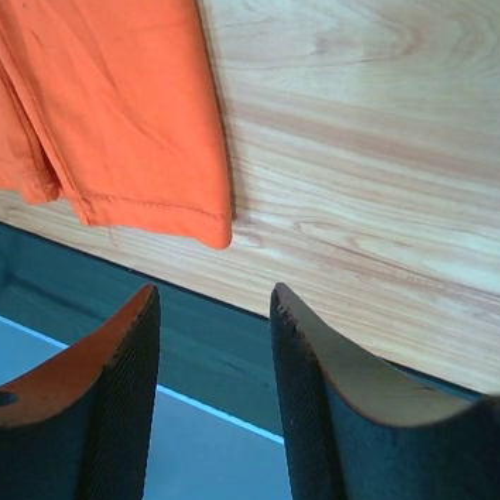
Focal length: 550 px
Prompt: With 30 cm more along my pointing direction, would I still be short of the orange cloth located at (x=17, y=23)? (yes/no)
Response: no

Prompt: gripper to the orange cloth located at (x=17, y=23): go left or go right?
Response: left

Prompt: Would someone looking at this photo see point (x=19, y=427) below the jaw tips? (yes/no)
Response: yes

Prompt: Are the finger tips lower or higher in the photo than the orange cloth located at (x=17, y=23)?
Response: lower

